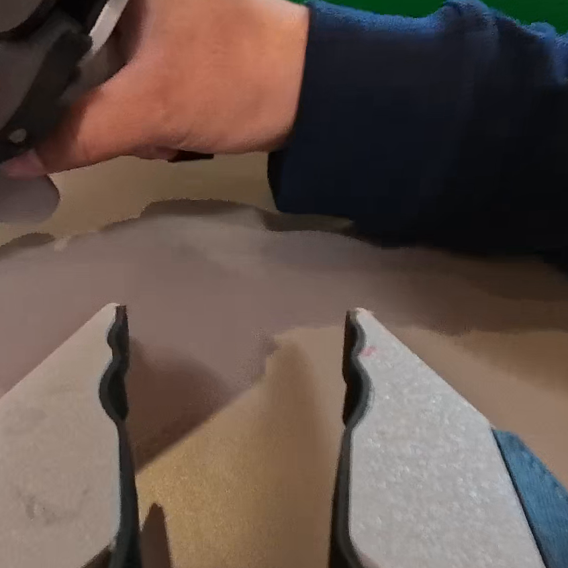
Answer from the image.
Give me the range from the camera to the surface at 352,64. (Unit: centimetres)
The camera is 21.5 centimetres from the surface at 352,64.
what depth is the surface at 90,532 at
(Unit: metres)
Somewhere near 0.067 metres.
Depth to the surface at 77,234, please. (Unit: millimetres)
Roughly 271 millimetres from the viewpoint.
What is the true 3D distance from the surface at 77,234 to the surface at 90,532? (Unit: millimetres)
Straight line: 226 millimetres.
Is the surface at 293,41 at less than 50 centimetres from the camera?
yes
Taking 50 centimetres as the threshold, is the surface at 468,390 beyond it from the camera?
no
